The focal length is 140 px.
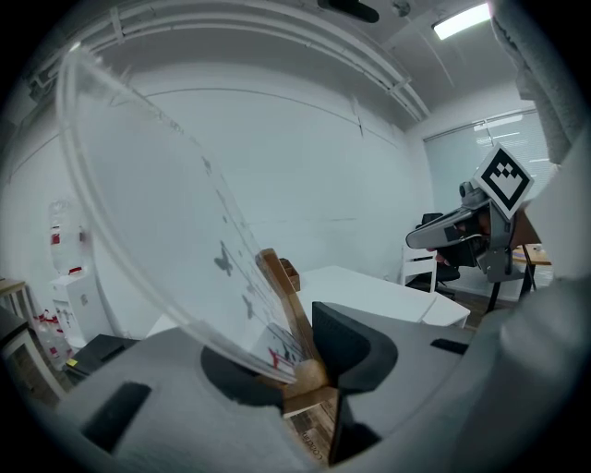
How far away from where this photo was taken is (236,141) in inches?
31.19

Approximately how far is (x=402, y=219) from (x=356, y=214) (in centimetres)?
97.0

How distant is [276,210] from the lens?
920 mm

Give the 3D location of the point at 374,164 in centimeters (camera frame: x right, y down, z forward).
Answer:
(89.4, -80.4, 137.5)

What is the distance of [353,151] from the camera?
123.3cm

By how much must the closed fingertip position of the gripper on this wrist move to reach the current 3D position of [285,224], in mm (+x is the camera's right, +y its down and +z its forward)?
(-79, -123, 839)

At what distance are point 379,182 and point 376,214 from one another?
39.5cm

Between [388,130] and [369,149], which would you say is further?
[388,130]

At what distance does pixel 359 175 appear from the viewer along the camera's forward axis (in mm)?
1260

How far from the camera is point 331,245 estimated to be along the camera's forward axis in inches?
44.04

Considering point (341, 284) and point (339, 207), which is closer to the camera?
point (341, 284)

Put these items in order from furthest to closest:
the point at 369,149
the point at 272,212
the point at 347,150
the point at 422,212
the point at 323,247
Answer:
the point at 422,212, the point at 369,149, the point at 347,150, the point at 323,247, the point at 272,212

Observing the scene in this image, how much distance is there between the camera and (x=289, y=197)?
0.96 m

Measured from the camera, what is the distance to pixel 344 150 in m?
1.18

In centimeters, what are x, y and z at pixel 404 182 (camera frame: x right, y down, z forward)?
(162.6, -79.0, 170.6)

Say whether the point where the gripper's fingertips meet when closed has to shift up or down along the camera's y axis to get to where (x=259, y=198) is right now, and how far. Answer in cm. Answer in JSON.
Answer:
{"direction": "up", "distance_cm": 29.3}

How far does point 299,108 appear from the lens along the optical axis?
983mm

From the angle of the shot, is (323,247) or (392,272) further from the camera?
(392,272)

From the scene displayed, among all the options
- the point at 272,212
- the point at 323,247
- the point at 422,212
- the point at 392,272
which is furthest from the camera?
the point at 422,212

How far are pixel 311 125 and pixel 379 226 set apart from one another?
122.0 centimetres

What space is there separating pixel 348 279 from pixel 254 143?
1028 millimetres

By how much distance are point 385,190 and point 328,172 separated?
874mm

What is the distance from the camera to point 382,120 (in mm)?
1551

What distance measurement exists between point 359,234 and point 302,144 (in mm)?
940

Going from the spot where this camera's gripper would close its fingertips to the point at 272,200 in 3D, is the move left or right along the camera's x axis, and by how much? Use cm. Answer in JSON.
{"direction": "left", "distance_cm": 16.3}

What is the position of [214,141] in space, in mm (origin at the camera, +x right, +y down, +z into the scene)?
(-529, -607, 731)

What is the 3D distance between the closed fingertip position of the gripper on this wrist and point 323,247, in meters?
0.99
